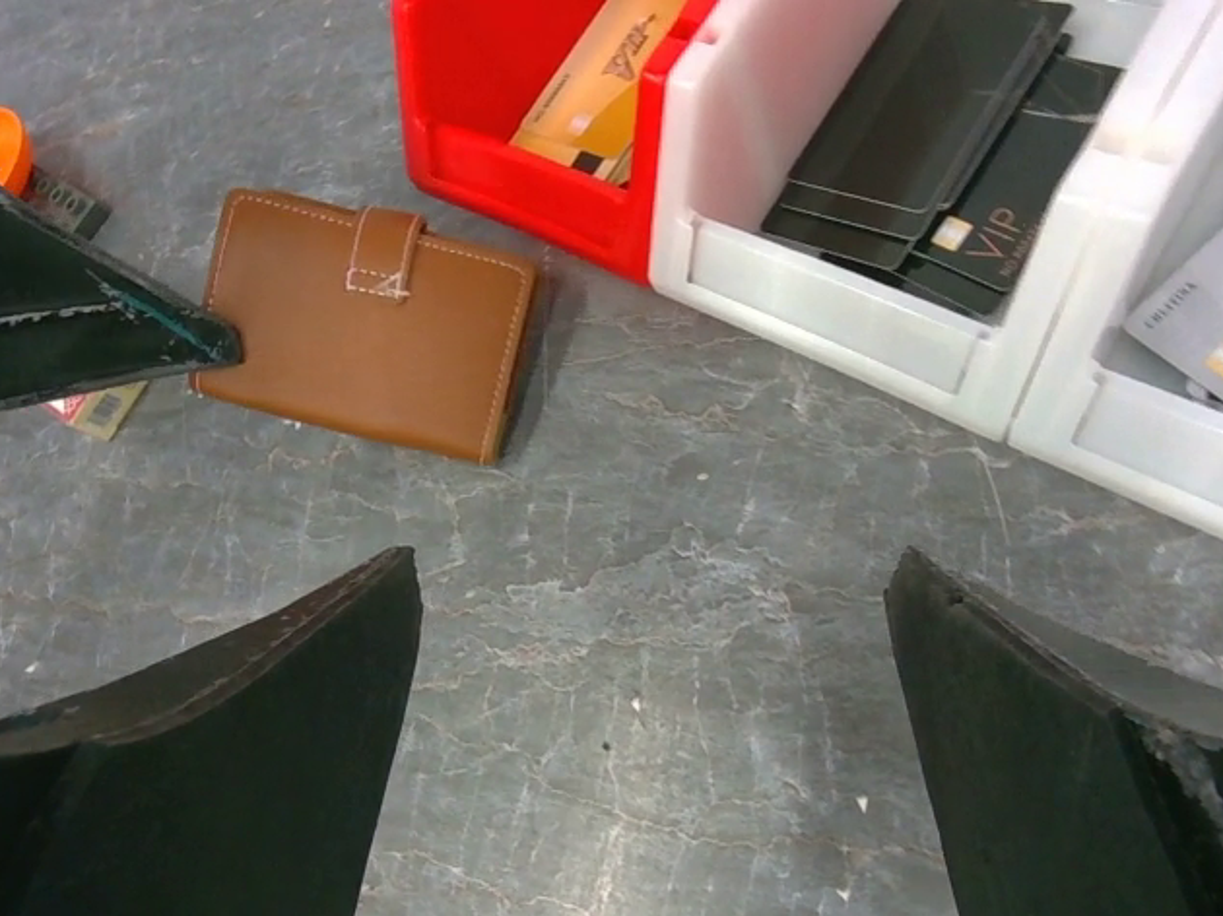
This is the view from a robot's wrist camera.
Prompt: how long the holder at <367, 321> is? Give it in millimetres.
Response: 108 mm end to end.

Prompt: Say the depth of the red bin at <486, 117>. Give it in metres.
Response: Around 0.330 m.

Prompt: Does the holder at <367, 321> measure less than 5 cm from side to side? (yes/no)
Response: No

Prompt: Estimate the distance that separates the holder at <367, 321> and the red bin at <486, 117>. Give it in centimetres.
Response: approx 10.5 cm

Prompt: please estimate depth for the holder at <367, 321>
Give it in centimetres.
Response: Roughly 28.4 cm from the viewpoint.

